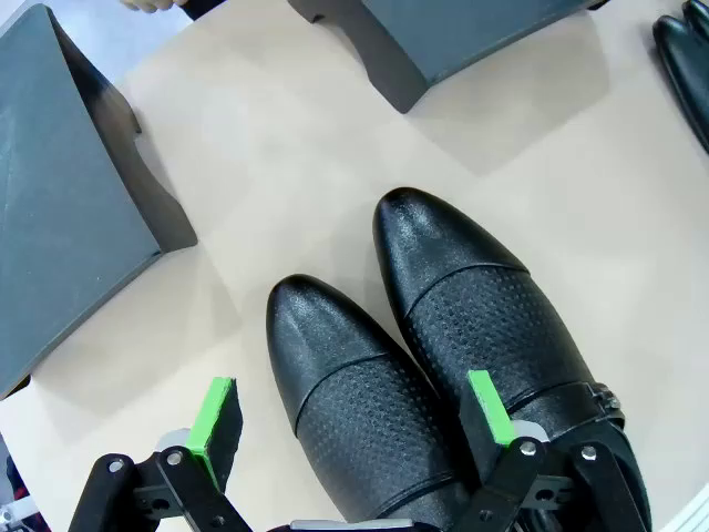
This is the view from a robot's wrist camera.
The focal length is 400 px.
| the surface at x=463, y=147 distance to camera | 26.0 cm |
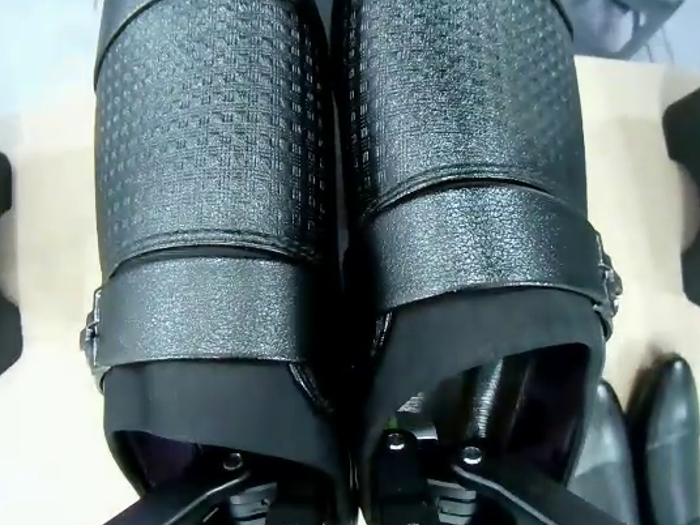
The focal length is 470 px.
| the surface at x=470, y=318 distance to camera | 9.8 cm |
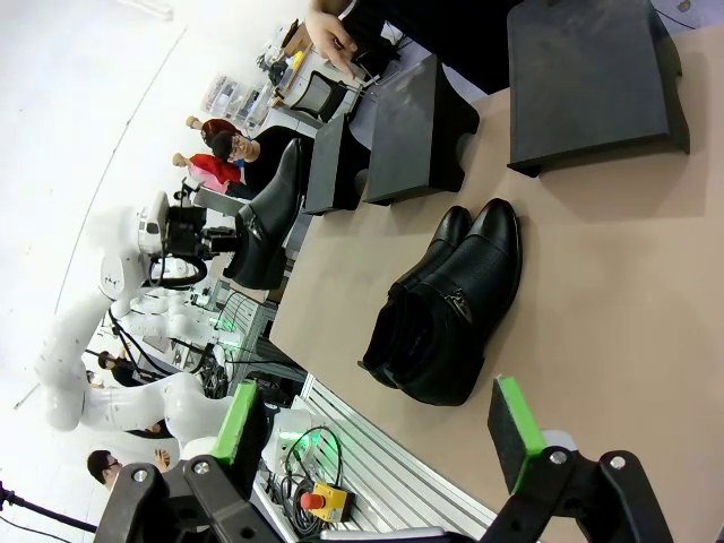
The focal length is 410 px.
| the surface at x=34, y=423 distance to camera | 323.2 cm |
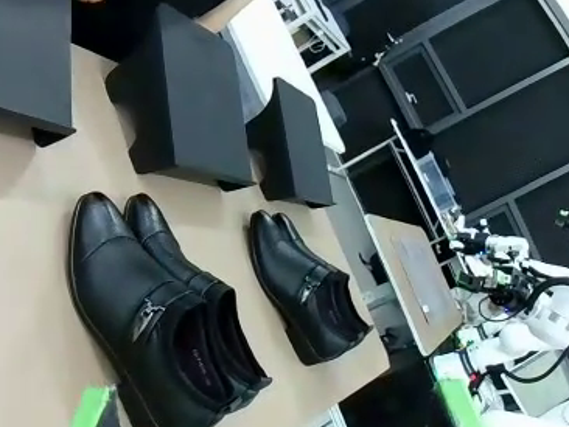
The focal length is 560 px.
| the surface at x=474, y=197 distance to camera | 482.3 cm |
